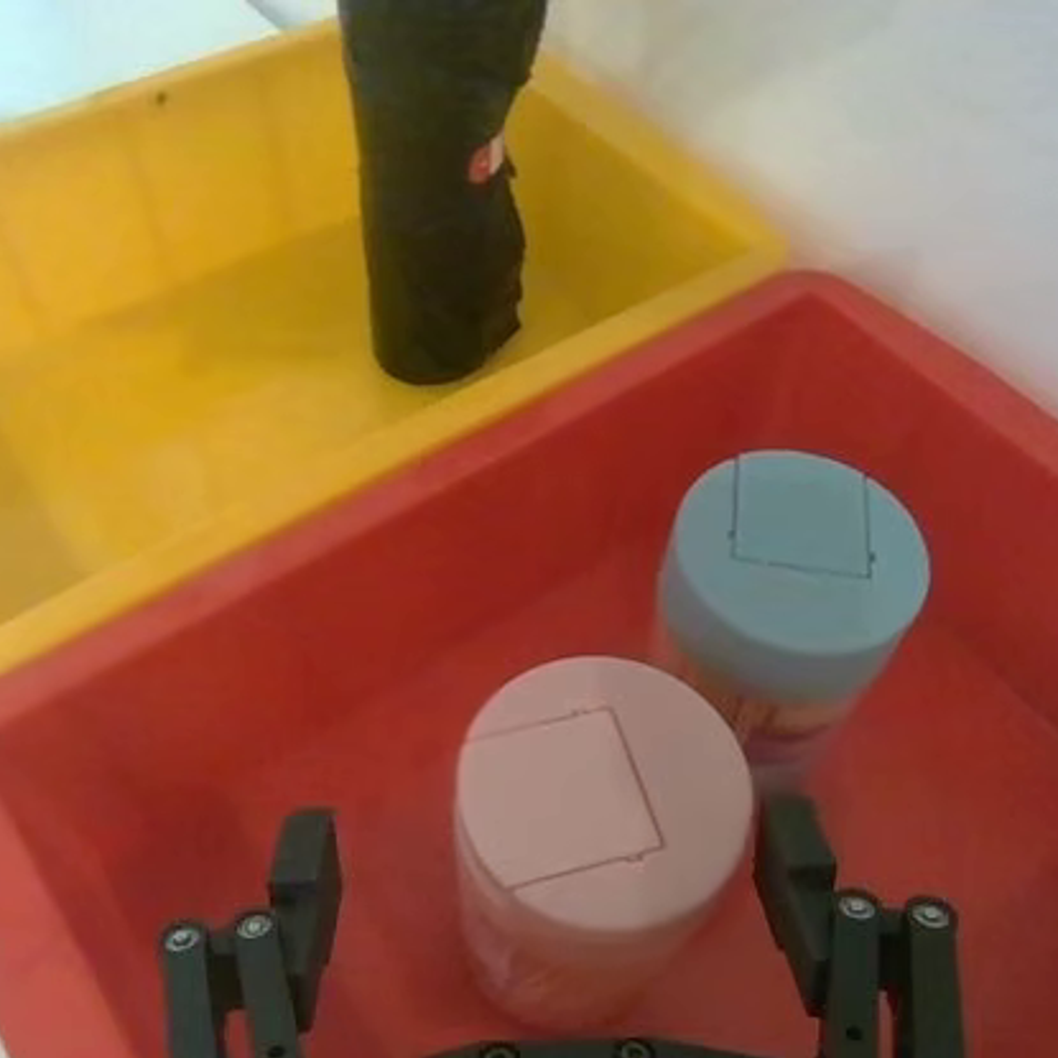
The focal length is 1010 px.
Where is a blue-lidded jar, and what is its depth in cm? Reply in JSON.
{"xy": [796, 562], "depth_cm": 19.2}
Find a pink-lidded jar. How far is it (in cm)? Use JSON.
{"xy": [605, 791], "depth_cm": 17.2}
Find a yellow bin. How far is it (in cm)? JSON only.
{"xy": [44, 363], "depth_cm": 33.3}
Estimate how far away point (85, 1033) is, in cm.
15.5
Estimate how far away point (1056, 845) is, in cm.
24.6
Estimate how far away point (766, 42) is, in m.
0.27
